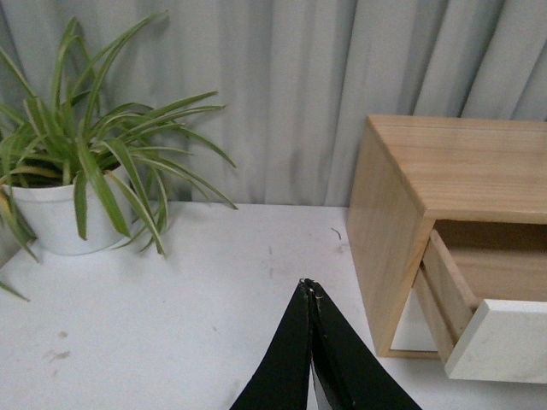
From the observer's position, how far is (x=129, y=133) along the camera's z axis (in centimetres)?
52.5

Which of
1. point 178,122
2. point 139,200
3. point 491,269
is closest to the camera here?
point 491,269

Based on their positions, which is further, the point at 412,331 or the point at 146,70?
the point at 146,70

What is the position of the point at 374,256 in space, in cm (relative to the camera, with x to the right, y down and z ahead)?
(12.6, 5.8, 42.2)

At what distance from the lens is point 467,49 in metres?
0.494

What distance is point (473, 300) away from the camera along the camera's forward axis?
233 millimetres

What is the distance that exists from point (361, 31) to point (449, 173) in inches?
10.25

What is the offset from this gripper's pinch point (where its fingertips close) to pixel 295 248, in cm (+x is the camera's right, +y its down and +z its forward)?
(2.8, 4.1, 46.1)

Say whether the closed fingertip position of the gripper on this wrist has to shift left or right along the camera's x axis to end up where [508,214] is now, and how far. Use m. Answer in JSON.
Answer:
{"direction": "right", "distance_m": 0.190}

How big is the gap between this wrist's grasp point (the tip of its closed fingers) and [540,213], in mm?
286

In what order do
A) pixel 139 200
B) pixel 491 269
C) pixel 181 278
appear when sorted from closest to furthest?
1. pixel 491 269
2. pixel 139 200
3. pixel 181 278

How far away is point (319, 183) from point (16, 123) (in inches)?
18.91

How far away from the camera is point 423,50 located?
50.3 centimetres

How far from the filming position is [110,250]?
21.17 inches

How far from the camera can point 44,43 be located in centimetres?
49.4

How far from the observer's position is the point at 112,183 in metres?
0.462

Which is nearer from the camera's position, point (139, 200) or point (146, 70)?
point (139, 200)

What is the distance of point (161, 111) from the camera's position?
543 mm

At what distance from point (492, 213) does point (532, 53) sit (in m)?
0.343

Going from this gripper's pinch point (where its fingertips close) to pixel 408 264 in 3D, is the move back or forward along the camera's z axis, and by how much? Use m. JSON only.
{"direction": "forward", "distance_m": 0.217}

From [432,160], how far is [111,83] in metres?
0.482

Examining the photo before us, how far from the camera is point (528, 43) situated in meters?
0.469

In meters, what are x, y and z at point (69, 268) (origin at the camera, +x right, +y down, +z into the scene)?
(-0.302, 0.087, 0.502)

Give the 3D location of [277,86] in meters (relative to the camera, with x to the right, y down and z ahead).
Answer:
(0.007, -0.193, 0.532)

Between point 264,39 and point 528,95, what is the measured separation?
410 mm
